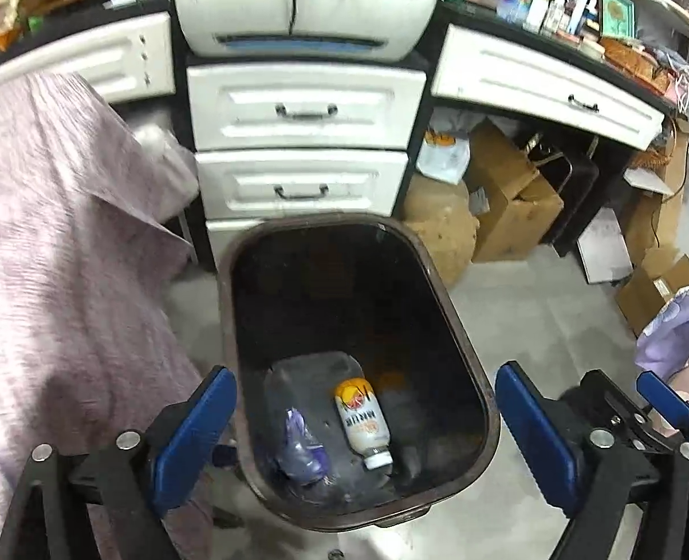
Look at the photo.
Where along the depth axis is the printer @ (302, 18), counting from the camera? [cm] Roughly 41.3 centimetres.
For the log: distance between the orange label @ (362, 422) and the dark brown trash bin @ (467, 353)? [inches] I'd say 10.0 inches.
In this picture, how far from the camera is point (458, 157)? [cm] 89.5 centimetres or so.
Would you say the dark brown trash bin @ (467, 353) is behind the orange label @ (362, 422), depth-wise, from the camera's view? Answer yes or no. no
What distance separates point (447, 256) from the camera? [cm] It's about 89.9 centimetres away.
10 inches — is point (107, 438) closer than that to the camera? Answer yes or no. yes
